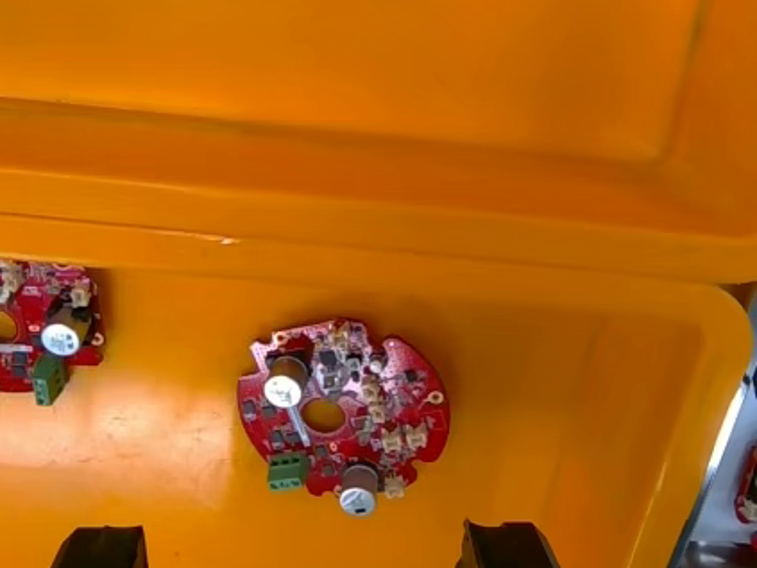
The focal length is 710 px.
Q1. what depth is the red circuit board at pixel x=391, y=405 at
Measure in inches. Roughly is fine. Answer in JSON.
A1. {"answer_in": 12}

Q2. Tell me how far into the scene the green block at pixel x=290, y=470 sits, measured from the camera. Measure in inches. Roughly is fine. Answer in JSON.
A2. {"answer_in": 12}

